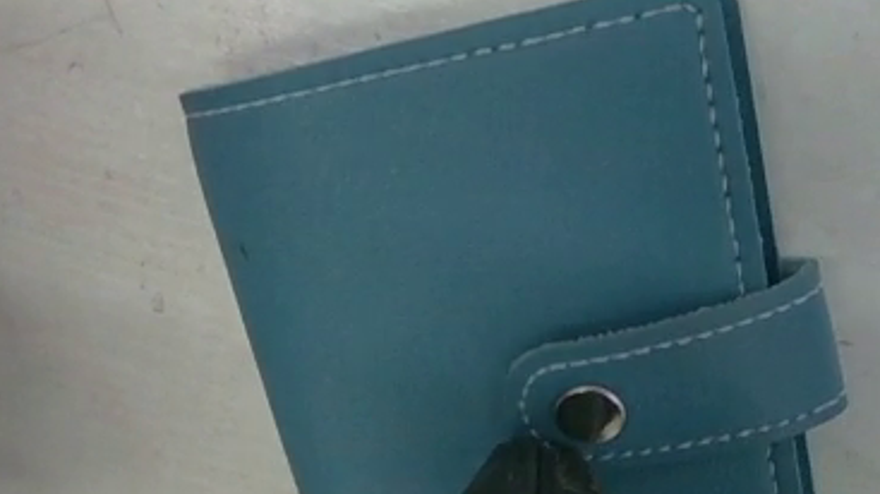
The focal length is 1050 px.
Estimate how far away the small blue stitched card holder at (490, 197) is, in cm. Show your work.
True size: about 8.0 cm
Edge pixels: (273, 416), (821, 286)
Size in pixels = sqrt((821 - 273)^2 + (416 - 286)^2) = 563 px
Depth = focal length * true size / size in pixels = 1050 * 8.0 / 563 = 14.9 cm
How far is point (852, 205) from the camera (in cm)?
15.0
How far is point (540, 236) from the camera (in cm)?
13.9
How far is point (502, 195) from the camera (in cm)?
13.8
